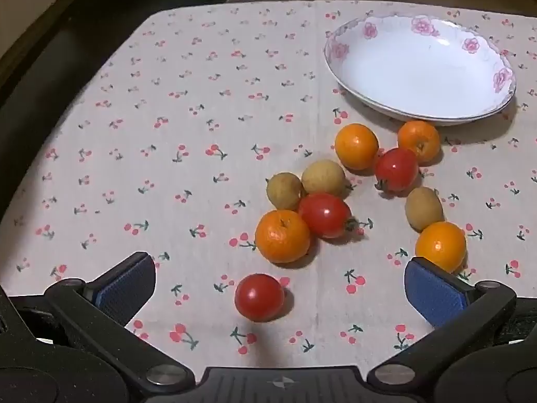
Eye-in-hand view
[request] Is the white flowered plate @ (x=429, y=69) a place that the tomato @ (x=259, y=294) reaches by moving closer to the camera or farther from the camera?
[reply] farther
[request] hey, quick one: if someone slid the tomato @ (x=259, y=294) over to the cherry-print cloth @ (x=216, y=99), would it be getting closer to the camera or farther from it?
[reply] farther
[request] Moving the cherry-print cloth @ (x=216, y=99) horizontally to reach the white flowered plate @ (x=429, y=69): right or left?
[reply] right
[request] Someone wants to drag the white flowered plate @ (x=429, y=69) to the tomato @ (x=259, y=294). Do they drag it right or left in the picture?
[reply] left
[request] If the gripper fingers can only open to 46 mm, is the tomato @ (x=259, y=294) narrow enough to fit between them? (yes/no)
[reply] yes
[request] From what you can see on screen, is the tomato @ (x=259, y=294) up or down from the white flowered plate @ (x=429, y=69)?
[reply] down
